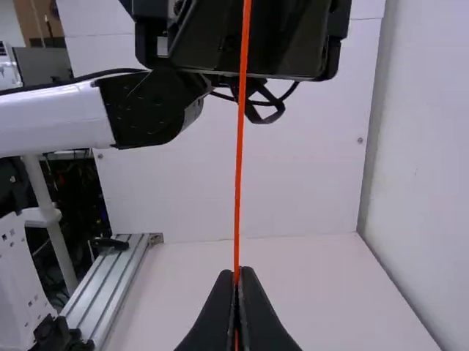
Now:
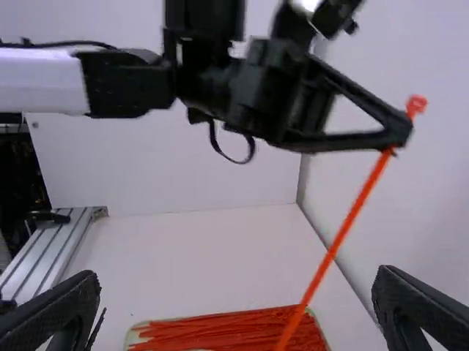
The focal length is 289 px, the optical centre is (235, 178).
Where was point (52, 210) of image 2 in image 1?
[112, 237]
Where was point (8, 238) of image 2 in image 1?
[73, 256]
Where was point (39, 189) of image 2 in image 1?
[100, 210]
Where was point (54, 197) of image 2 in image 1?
[114, 224]
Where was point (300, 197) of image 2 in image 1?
[361, 225]
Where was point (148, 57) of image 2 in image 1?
moved
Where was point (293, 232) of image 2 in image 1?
[356, 265]
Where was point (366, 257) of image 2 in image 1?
[451, 303]
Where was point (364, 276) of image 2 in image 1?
[450, 327]
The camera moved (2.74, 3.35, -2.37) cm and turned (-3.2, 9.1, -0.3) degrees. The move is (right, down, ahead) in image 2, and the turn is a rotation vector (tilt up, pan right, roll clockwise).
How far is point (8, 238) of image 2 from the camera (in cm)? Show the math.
In image 1: (73, 256)
Lens distortion: small
Without the rotation = (73, 256) rotated by (3.2, -9.1, 0.3) degrees = (9, 246)
Parallax in y = 246 - 238 = 8 px, too small to triangulate
Depth by eye ≈ 182.4 cm
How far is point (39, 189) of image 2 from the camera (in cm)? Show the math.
In image 1: (100, 210)
Lens distortion: small
Without the rotation = (100, 210) rotated by (3.2, -9.1, 0.3) degrees = (40, 195)
Parallax in y = 195 - 189 = 6 px, too small to triangulate
Depth by eye ≈ 178.6 cm
